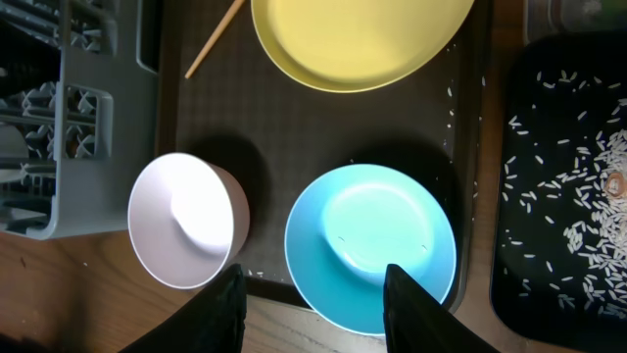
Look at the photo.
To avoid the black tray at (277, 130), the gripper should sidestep right.
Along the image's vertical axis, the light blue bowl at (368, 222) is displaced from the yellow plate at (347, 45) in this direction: down.
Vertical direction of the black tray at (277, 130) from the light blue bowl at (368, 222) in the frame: up
